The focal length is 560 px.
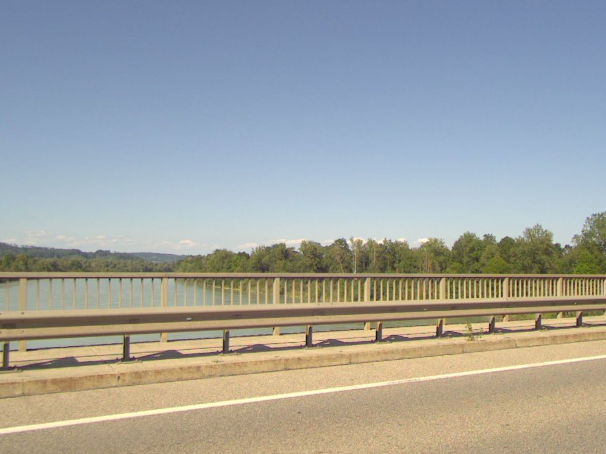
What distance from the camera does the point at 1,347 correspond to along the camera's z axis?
598cm

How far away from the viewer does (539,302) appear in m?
10.5

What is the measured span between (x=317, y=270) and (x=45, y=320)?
4718mm

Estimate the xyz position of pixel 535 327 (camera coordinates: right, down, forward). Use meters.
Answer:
(4.35, 1.82, 10.45)

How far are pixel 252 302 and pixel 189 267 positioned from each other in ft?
4.87

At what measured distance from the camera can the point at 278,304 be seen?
7.42 metres

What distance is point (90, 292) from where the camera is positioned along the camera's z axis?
7620 mm

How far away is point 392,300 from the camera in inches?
336

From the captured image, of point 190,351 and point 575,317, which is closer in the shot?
point 190,351

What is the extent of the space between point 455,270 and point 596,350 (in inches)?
121

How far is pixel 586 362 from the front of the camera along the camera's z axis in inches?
316

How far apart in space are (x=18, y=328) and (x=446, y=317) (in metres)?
8.22

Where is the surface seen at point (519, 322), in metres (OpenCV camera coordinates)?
(4.29, 1.84, 11.07)

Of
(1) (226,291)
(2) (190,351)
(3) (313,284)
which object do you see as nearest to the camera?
(2) (190,351)

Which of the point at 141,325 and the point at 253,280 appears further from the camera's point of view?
the point at 253,280

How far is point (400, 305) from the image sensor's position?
8669 mm

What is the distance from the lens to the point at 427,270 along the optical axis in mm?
10955

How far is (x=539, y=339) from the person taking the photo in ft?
32.5

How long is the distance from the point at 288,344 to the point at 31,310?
3.47m

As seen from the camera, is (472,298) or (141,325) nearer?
(141,325)

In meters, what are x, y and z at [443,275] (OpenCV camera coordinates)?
(2.79, 0.93, 11.13)

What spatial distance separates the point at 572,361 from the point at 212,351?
17.0 feet

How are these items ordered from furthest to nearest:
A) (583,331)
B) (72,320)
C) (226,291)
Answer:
(583,331)
(226,291)
(72,320)
